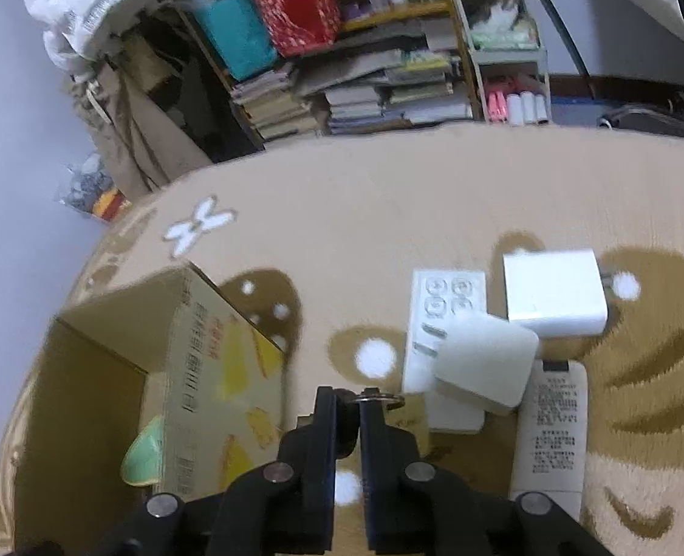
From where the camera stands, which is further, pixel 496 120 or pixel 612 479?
pixel 496 120

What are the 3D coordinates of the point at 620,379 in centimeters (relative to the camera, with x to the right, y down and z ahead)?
(16.2, 5.6, 16.8)

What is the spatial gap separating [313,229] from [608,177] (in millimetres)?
267

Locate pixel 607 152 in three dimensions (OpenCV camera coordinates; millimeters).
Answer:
(245, -122, 271)

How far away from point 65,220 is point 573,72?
176.3 centimetres

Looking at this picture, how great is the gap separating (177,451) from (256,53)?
0.99 metres

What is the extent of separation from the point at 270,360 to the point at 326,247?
11.3 cm

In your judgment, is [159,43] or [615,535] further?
[159,43]

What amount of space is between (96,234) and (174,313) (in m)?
1.23

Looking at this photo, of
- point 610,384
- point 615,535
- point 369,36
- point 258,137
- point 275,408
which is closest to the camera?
point 615,535

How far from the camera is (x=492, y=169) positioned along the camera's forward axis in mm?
303

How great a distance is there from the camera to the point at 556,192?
264mm

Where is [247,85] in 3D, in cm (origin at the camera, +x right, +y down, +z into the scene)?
(-26.7, -55.1, 94.5)

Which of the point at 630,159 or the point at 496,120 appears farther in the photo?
the point at 496,120

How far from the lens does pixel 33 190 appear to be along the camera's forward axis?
907mm

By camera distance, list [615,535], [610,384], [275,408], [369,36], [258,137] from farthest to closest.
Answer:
[258,137] > [369,36] > [275,408] > [610,384] > [615,535]

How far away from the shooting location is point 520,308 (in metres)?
0.20

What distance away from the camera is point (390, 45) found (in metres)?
0.88

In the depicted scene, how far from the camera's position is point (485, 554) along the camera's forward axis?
45mm

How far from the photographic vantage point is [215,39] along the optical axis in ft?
2.63

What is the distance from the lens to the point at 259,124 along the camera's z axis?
1.06m

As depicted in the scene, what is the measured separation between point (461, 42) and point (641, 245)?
0.80 meters

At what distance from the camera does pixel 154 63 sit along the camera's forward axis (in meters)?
0.89
